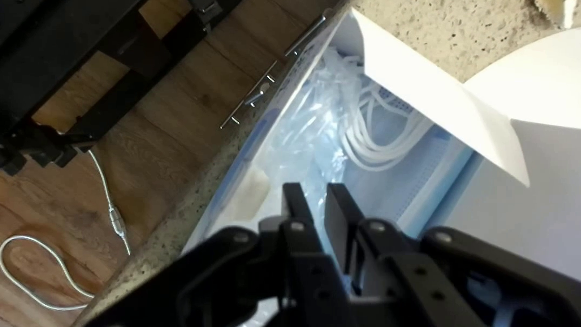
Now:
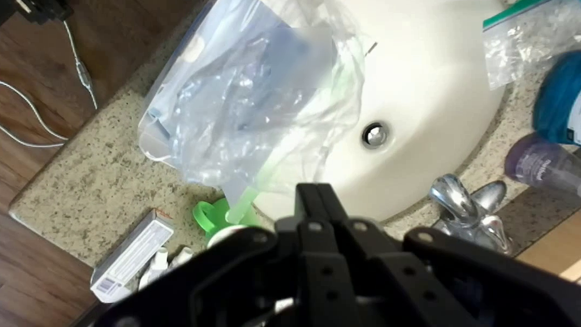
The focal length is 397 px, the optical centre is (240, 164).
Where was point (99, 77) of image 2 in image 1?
[133, 222]
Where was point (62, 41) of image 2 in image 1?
[96, 187]
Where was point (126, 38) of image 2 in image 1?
[164, 177]
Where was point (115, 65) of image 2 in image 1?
[152, 207]
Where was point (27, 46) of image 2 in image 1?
[58, 196]
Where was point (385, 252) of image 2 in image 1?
on the gripper
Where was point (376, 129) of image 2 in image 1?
hidden
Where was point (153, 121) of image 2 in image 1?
out of view
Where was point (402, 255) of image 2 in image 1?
on the gripper
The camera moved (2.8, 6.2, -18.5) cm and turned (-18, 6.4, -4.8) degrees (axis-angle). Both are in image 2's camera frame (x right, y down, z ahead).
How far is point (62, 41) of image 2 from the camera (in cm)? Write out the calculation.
Match in image 1: (96, 187)
Lens distortion: small
Without the rotation = (96, 187) rotated by (18, -6.4, 4.8) degrees = (40, 42)
Parallax in x = 40 - 62 = -22 px
Pixels from centre = 40 - 240 = -200 px
Depth = (focal length * move right - pixels from centre * move ahead) / parallax = (397 * 2.8 - (-200) * (-18.5)) / (-22) = (1111.6 - 3700) / (-22) = -2588.4 / (-22) = 117.7 cm
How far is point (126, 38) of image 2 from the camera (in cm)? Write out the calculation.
Match in image 1: (164, 177)
Lens distortion: small
Without the rotation = (164, 177) rotated by (18, -6.4, 4.8) degrees = (117, 39)
Parallax in x = 117 - 126 = -9 px, too small to triangulate
Depth ≈ 121.0 cm
